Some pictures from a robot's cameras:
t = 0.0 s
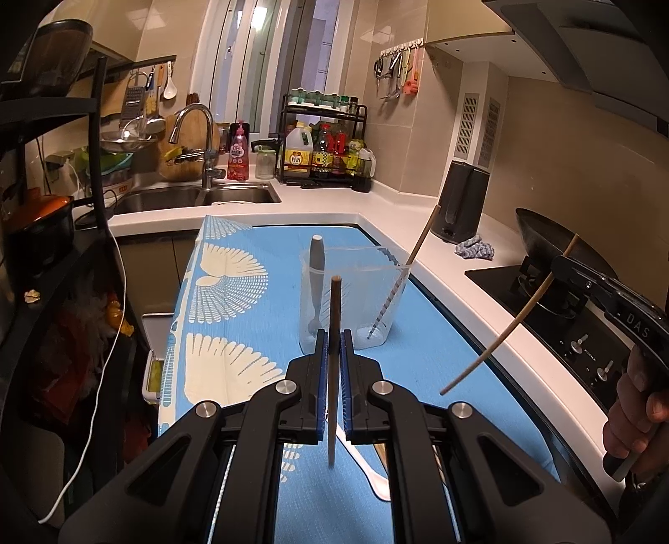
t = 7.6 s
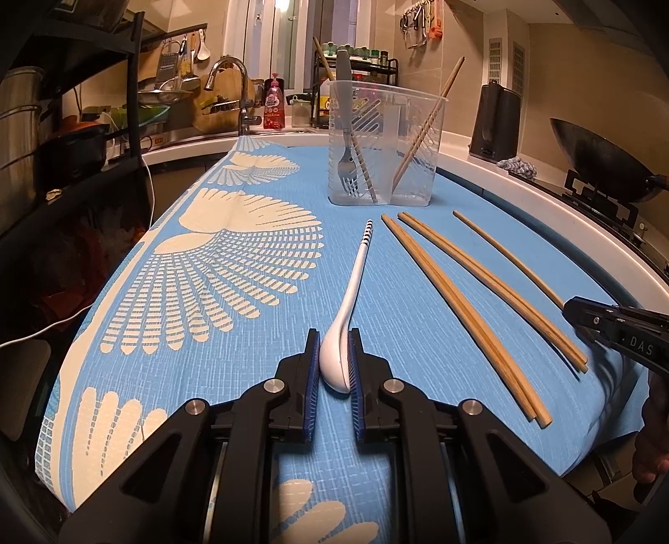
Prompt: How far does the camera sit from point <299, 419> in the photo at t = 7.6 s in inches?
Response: 2.6 inches

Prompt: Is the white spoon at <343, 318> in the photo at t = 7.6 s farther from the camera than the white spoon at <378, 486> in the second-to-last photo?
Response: no

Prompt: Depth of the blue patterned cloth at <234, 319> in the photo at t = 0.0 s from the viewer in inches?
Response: 15.6 inches

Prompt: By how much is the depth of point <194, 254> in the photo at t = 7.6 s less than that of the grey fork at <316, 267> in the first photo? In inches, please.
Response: 4.0 inches

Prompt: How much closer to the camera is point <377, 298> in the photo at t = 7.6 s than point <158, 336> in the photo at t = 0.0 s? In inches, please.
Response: 22.8 inches

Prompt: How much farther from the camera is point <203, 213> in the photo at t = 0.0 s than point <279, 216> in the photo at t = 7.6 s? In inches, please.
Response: 15.4 inches

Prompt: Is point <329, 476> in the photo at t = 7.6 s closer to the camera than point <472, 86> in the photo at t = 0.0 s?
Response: yes

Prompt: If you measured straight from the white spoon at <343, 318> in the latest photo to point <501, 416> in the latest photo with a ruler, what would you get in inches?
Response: 3.9 inches

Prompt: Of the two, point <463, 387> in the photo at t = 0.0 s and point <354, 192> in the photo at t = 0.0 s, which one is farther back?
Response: point <354, 192> in the photo at t = 0.0 s

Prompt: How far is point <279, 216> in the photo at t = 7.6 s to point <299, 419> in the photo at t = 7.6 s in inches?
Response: 8.7 inches

